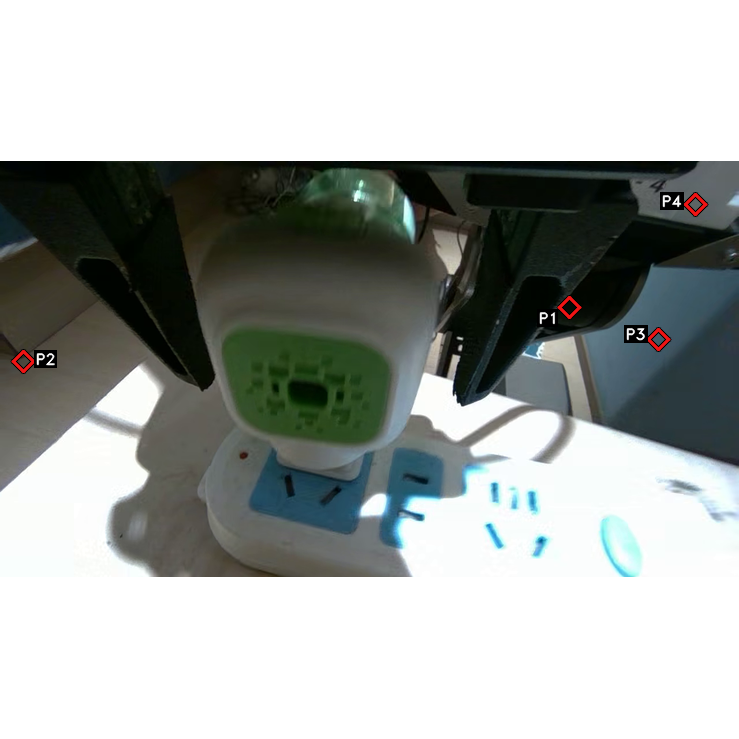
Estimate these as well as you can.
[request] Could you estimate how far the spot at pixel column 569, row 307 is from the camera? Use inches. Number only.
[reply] 17.4
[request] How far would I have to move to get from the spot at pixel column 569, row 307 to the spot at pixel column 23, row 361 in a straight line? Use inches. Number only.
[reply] 56.1
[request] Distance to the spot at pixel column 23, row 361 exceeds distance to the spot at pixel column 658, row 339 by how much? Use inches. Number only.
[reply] 5.8
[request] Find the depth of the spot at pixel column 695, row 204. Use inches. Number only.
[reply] 12.1
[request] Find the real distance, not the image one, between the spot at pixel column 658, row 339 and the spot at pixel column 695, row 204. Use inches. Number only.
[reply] 31.9
